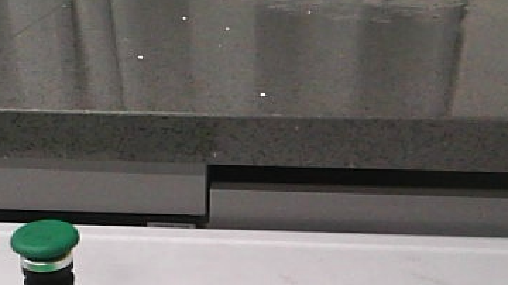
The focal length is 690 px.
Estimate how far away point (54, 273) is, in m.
0.384
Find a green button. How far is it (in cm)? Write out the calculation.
Pixel: (43, 240)
Edges: (11, 240), (78, 240)
Apparent size = 78 - 11 = 67 px
Real size ≈ 3.6 cm
Depth = focal length * real size / apparent size = 690 * 3.6 / 67 = 37.1 cm
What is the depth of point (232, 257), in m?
0.513
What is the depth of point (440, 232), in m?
0.540
